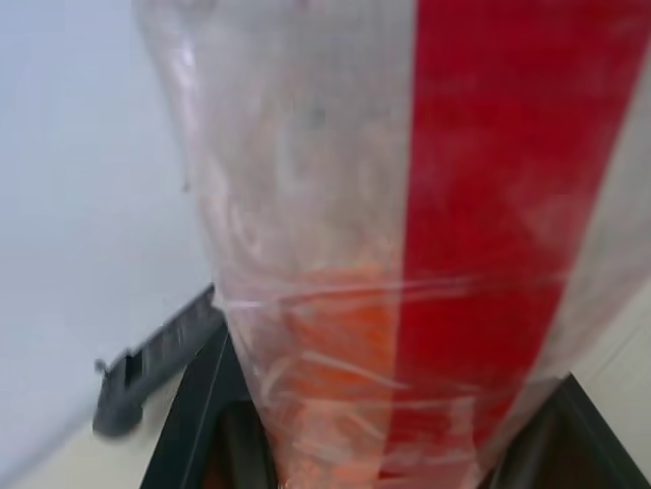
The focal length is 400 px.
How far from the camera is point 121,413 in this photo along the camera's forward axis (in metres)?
0.368

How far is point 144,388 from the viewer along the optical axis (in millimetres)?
376

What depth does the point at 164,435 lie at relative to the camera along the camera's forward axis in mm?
57

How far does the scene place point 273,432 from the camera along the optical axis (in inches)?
2.52

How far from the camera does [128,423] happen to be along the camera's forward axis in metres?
0.372
